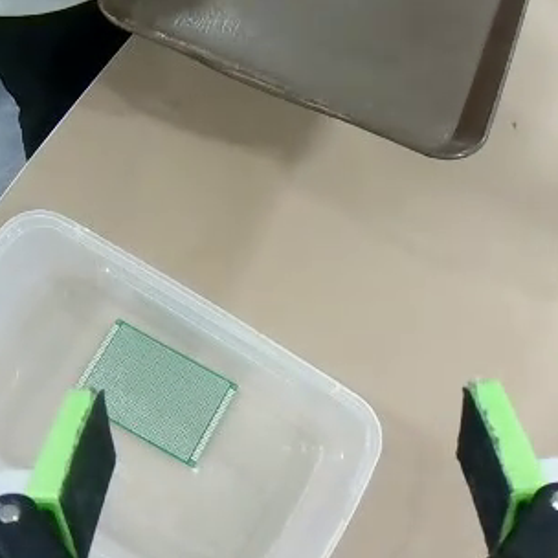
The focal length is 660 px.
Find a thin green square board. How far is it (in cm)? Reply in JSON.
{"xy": [167, 399], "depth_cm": 52.7}
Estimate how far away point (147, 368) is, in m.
0.535
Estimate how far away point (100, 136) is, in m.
0.624
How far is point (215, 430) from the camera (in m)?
0.524
